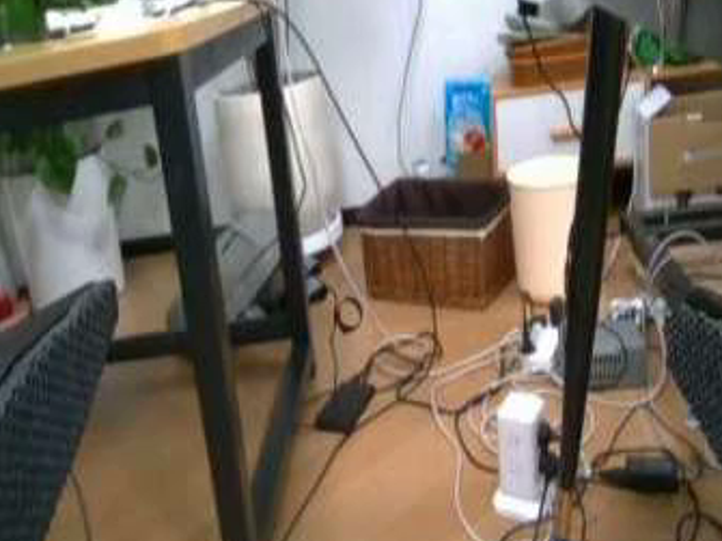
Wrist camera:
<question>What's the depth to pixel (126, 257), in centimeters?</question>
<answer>284.8 centimeters, roughly.</answer>
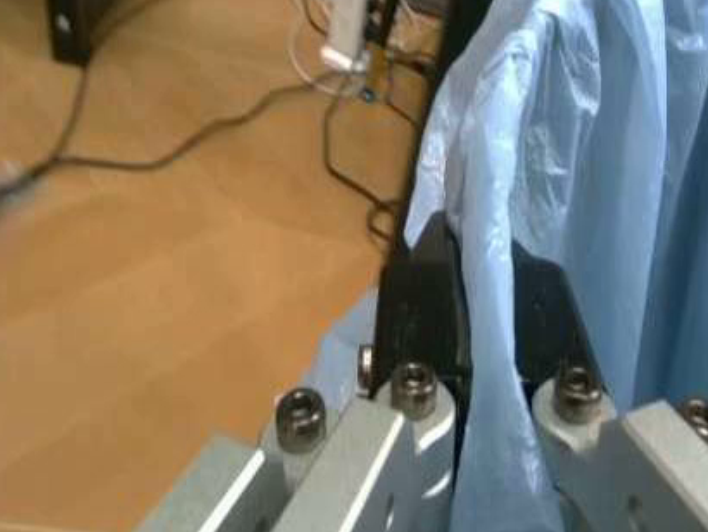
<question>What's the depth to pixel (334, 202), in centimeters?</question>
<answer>91.9 centimeters, roughly.</answer>
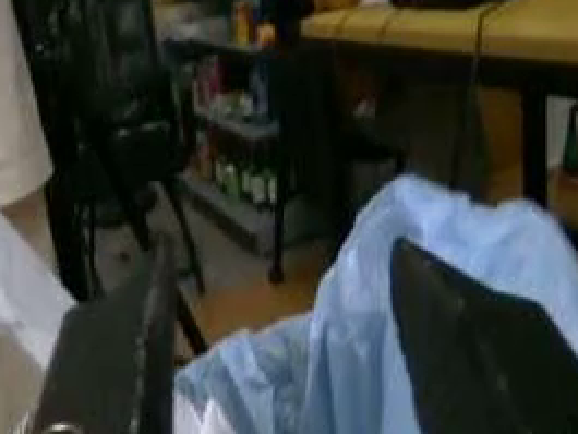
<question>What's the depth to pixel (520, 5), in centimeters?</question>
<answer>144.3 centimeters, roughly.</answer>
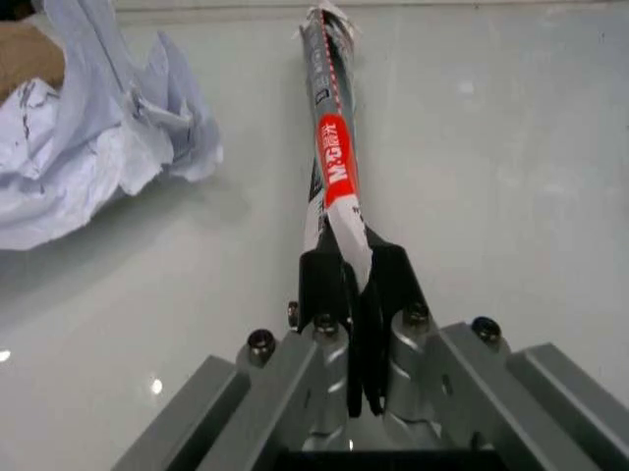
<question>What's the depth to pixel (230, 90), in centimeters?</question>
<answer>22.7 centimeters, roughly.</answer>
